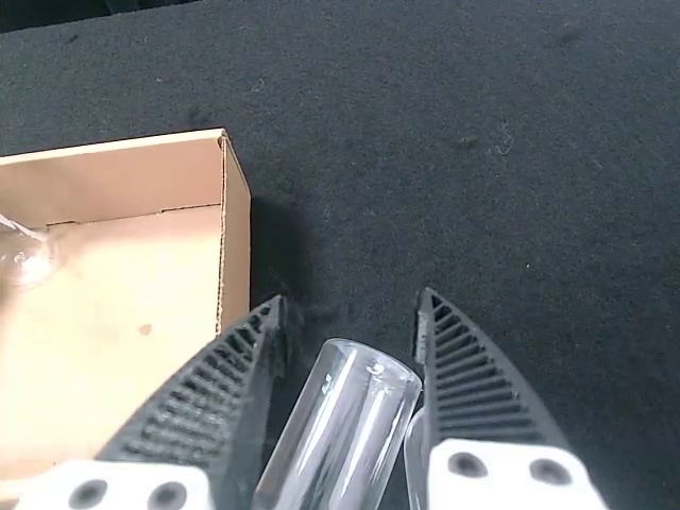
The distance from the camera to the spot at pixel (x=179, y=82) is 32 cm.
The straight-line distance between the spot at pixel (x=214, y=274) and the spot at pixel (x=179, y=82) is 15 cm.
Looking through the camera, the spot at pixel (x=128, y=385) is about 22 cm away.
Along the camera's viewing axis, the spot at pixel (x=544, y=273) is 22 cm out.
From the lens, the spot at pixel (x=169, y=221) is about 26 cm away.
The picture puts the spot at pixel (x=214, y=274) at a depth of 24 cm.
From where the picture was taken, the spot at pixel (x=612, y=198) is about 24 cm away.
